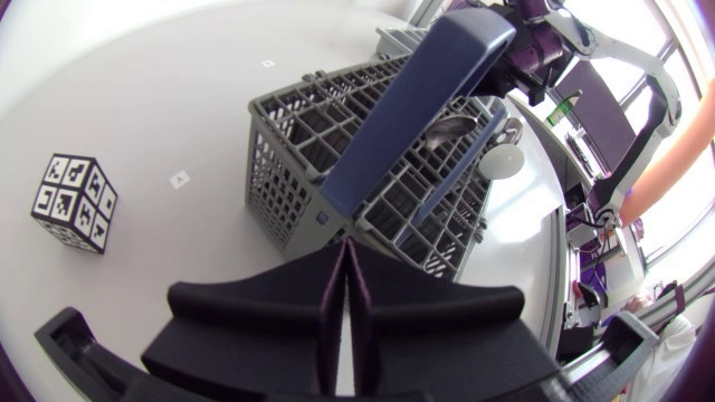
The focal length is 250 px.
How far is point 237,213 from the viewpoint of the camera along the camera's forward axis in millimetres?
212

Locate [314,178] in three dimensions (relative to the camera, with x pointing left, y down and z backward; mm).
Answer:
(16, -2, -125)

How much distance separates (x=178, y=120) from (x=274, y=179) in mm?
182

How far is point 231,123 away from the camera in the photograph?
0.264 m

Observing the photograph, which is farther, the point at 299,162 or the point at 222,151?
the point at 222,151

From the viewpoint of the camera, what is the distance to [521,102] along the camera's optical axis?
0.925 m

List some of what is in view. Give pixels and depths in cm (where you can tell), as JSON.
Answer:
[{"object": "handle", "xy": [413, 101]}, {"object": "basket", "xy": [289, 168], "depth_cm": 12.9}]

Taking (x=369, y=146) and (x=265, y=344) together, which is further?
(x=369, y=146)

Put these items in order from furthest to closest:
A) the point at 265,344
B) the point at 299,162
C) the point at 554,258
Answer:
the point at 554,258, the point at 299,162, the point at 265,344

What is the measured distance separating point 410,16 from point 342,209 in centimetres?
157.6

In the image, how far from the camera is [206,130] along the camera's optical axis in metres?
0.246

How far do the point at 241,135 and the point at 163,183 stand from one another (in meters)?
0.102

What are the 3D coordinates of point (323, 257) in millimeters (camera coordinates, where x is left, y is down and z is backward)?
(8, 25, -81)

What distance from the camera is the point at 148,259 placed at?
15.5cm

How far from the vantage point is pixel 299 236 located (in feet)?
0.530

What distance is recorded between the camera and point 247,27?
1.309ft

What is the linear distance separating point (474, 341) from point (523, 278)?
391mm

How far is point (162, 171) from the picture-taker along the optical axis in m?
0.201
